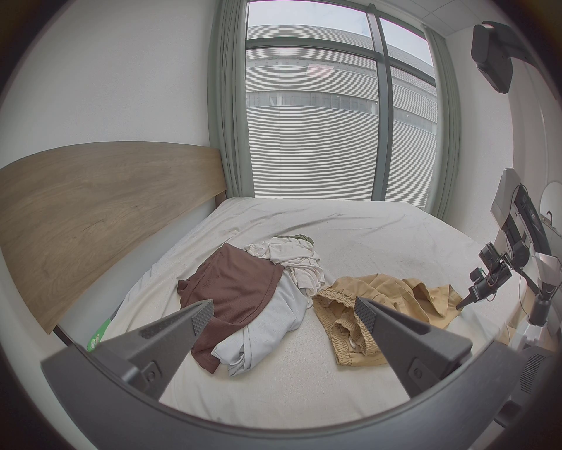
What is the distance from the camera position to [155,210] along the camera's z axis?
538 mm

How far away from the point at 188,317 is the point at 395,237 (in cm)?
91.4

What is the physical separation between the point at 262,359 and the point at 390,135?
1854 mm

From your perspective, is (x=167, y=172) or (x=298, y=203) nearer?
(x=167, y=172)

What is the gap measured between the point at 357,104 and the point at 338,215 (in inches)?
48.11

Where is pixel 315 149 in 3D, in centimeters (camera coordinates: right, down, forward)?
(33.4, -73.1, 135.9)

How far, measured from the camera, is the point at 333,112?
1.21m

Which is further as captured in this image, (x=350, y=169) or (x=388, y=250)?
(x=350, y=169)

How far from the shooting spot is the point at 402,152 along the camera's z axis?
1.23 metres

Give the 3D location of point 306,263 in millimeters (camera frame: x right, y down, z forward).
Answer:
(84, 125, 481)

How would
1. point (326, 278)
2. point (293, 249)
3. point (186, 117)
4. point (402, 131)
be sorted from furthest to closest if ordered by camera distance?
point (402, 131)
point (186, 117)
point (293, 249)
point (326, 278)

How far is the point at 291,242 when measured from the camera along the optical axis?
0.59 metres

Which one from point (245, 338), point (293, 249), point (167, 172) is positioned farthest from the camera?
point (167, 172)

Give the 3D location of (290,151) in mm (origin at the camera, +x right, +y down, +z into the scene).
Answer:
(94, -708, 1368)

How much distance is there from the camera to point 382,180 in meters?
1.36

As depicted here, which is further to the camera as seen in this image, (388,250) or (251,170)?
(251,170)

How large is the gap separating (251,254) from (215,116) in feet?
4.24

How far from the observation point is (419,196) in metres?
1.38

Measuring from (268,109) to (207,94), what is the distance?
578 millimetres

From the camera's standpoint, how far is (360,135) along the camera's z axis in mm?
1291

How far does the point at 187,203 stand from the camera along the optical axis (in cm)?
78.2

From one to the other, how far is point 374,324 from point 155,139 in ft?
3.16

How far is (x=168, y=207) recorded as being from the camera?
62.6 centimetres
